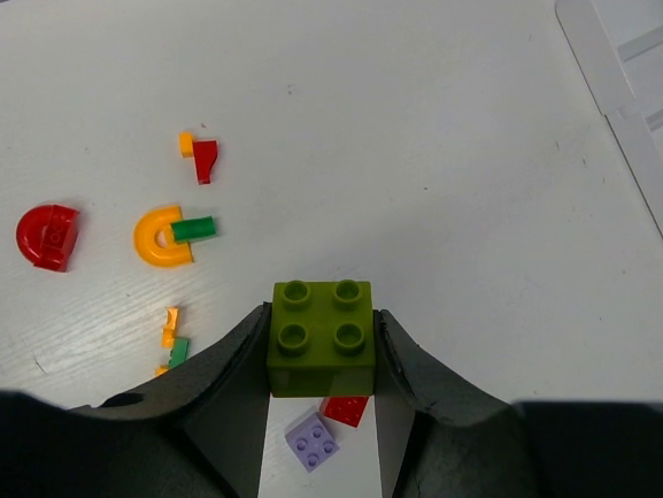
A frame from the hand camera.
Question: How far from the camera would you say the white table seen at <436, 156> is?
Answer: Its depth is about 42.6 centimetres.

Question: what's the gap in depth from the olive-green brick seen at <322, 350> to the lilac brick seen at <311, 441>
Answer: 23.0 centimetres.

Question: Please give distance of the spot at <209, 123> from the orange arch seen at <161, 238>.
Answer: I'd say 10.5 centimetres.

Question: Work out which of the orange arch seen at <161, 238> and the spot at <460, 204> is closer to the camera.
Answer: That's the orange arch seen at <161, 238>.

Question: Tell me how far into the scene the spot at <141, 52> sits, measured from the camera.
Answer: Looks like 37.7 centimetres.

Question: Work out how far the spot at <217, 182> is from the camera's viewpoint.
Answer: Depth: 38.0 centimetres.

